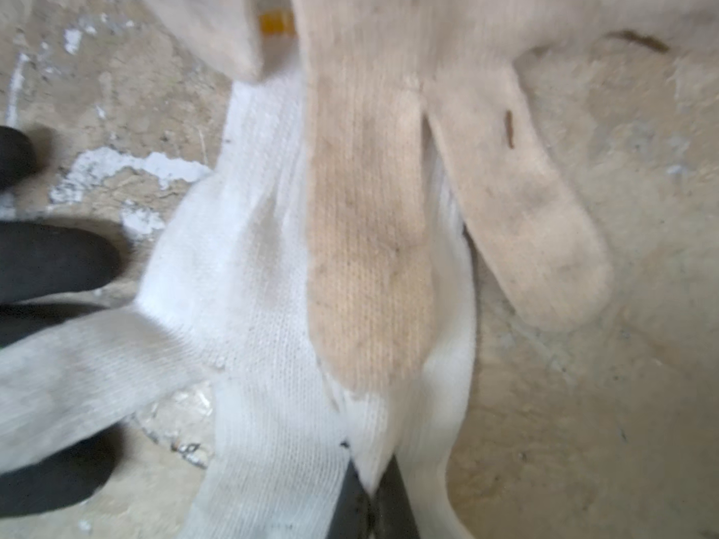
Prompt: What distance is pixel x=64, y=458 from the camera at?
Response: 10.1 cm

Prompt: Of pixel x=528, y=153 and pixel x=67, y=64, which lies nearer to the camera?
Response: pixel x=528, y=153

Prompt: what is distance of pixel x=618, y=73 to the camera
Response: 10.1 cm

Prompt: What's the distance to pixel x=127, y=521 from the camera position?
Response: 11.3 cm

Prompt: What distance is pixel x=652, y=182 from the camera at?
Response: 9.9 cm

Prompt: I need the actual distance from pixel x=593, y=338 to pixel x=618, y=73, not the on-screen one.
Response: 7.4 cm

